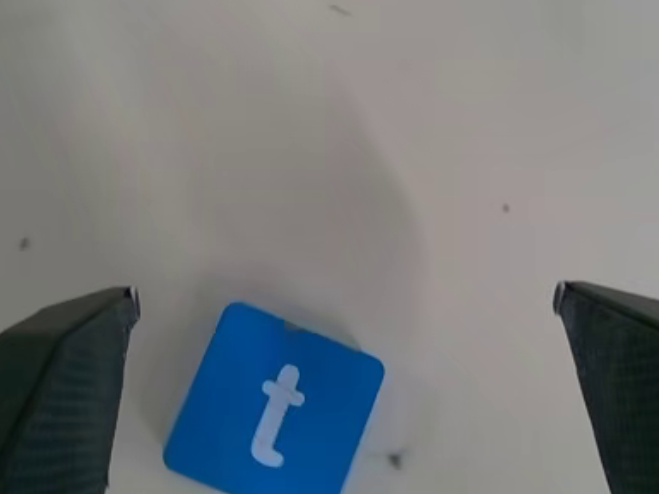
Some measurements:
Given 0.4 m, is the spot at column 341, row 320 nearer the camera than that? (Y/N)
Y
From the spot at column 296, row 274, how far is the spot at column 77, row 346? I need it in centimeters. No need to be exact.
8 cm
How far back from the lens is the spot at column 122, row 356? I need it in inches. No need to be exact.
4 in
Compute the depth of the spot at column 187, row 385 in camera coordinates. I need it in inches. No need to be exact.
6 in
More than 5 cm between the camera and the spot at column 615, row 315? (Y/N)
Y
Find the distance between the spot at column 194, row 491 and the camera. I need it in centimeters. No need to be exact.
14 cm
